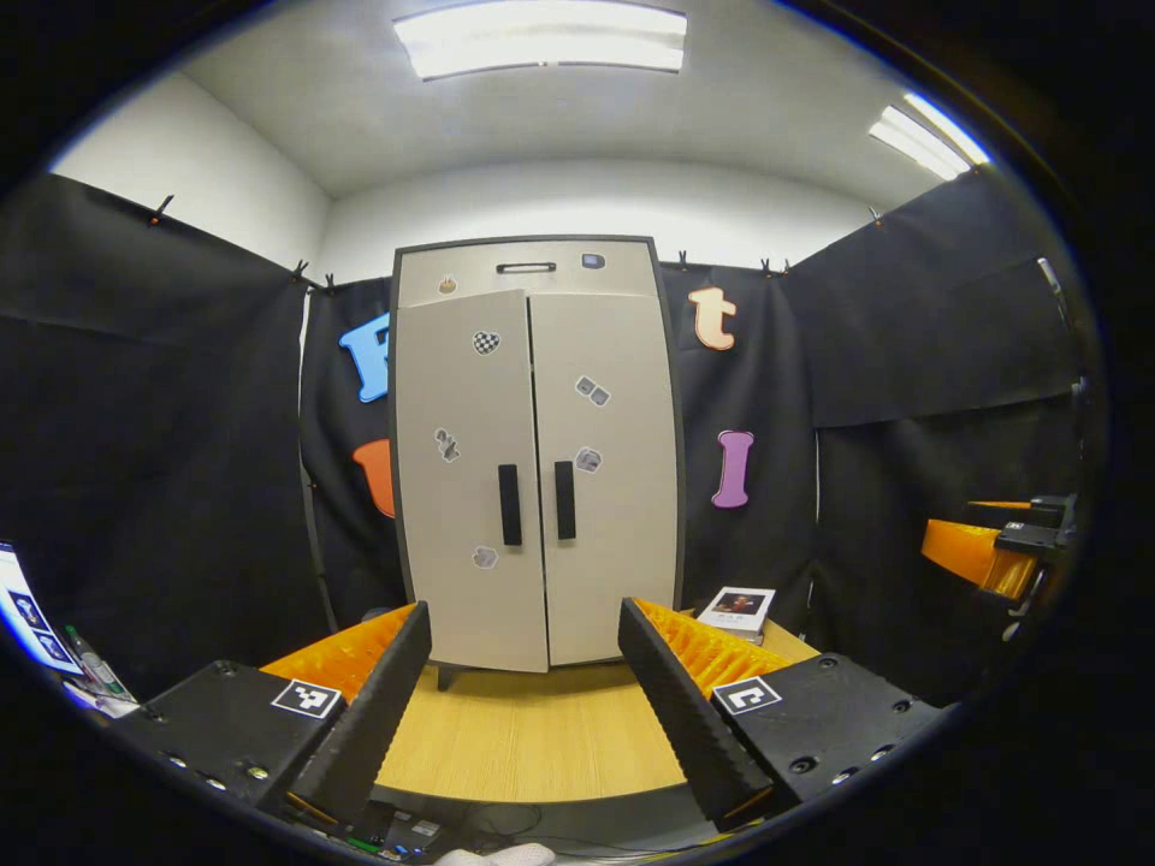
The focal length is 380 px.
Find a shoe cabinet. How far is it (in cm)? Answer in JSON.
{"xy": [535, 457], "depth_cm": 57.8}
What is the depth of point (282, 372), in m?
1.053
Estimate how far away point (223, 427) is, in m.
0.815
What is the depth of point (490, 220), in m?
1.680
